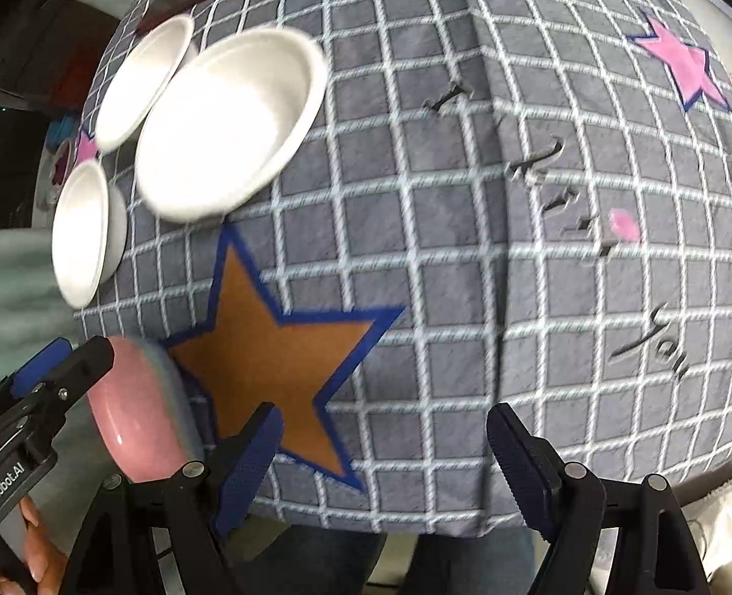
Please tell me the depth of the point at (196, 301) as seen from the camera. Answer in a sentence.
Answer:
The camera is separated from the point at (196, 301) by 0.239 metres.
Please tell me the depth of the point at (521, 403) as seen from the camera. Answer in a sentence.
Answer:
The camera is separated from the point at (521, 403) by 0.173 metres.
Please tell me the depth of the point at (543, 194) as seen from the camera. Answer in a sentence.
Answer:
The camera is separated from the point at (543, 194) by 0.163 metres.
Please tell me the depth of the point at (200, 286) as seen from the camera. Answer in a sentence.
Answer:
The camera is separated from the point at (200, 286) by 0.238 metres.
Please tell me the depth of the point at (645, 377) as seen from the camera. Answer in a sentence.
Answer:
The camera is separated from the point at (645, 377) by 0.147 metres.
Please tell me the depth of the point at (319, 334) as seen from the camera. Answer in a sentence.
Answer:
The camera is separated from the point at (319, 334) by 0.210 metres.
